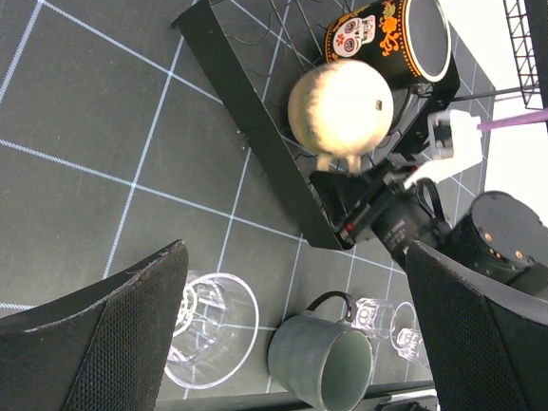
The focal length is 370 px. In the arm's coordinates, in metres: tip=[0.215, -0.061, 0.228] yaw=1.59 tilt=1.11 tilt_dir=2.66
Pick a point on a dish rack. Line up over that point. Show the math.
Dish rack: pixel (254, 34)
Going straight down, the gripper lands at: (112, 228)
Error right in the image ≈ 0.139 m
Error up in the image ≈ 0.207 m
Image right, in the arm's axes = (cos(yaw), sin(yaw)) = (cos(1.59), sin(1.59)) = (-0.019, 1.000)
Image up, in the arm's axes = (-sin(yaw), cos(yaw)) = (-1.000, -0.019)
Move = error right × image right + error up × image up = 0.139 × (-0.019, 1.000) + 0.207 × (-1.000, -0.019) = (-0.210, 0.135) m
New position = tip + move = (0.215, -0.061) + (-0.210, 0.135) = (0.005, 0.074) m
Distance to move = √((-0.210)² + 0.135²) = 0.250 m
Lined up already (within 0.02 m)? 0.250 ≥ 0.02, so no
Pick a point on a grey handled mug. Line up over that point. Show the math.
Grey handled mug: pixel (319, 357)
Going straight down, the gripper lands at: (112, 228)
Error right in the image ≈ 0.169 m
Error up in the image ≈ -0.129 m
Image right, in the arm's axes = (cos(yaw), sin(yaw)) = (cos(1.59), sin(1.59)) = (-0.019, 1.000)
Image up, in the arm's axes = (-sin(yaw), cos(yaw)) = (-1.000, -0.019)
Move = error right × image right + error up × image up = 0.169 × (-0.019, 1.000) + (-0.129) × (-1.000, -0.019) = (0.126, 0.171) m
New position = tip + move = (0.215, -0.061) + (0.126, 0.171) = (0.341, 0.110) m
Distance to move = √(0.126² + 0.171²) = 0.212 m
Lined up already (within 0.02 m)? 0.212 ≥ 0.02, so no
